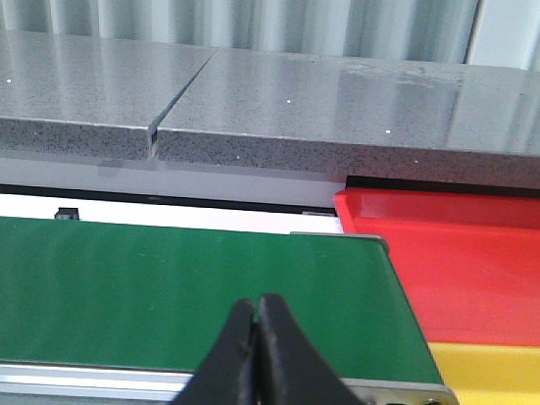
<question>If I drew a straight line from the spot at x=445, y=50 to the spot at x=408, y=50, how long would it be (m)?</question>
<answer>0.077</answer>
<question>what depth is the spot at x=445, y=50 at
Report lengths in m.</question>
<answer>1.062</answer>
<question>Is the spot at x=408, y=50 less than 0.6 meters out from the lens? Reply YES or NO.</question>
<answer>NO</answer>
